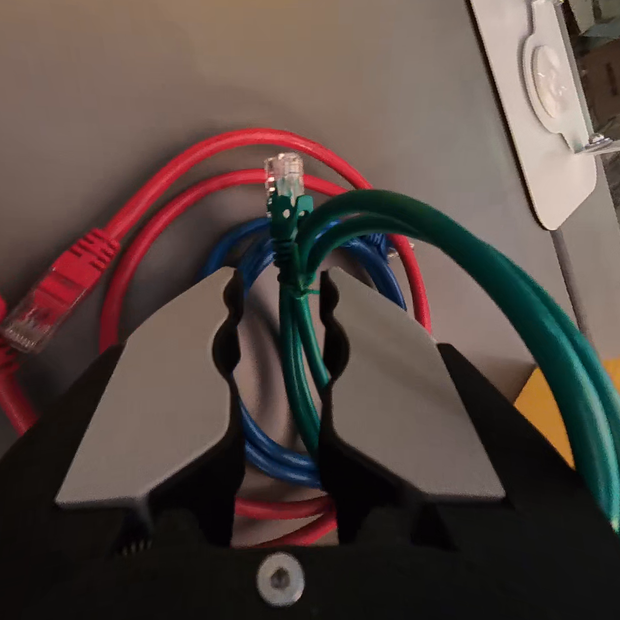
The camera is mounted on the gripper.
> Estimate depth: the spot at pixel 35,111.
12.0 centimetres
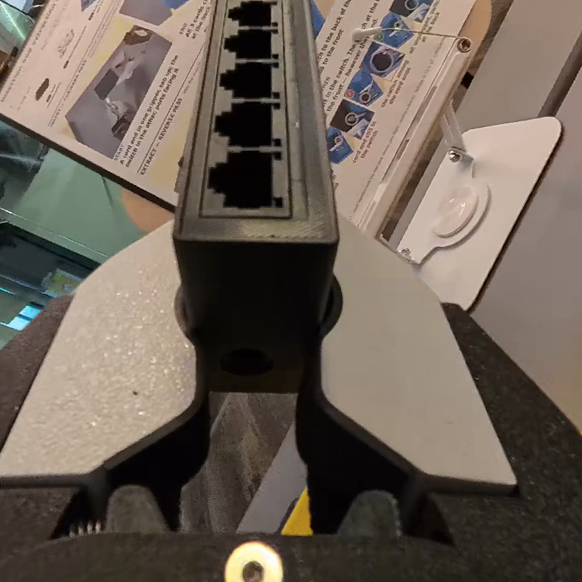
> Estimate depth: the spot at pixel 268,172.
8.0 centimetres
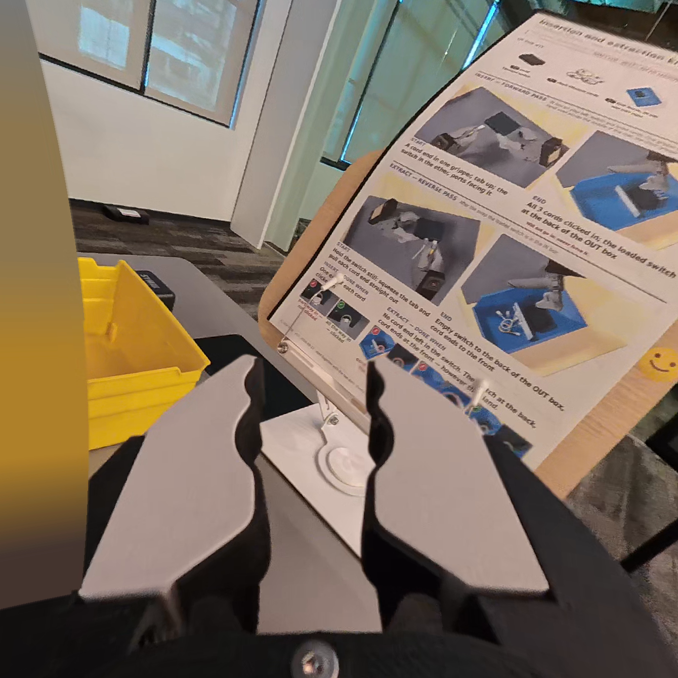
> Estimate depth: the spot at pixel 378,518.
7.1 centimetres
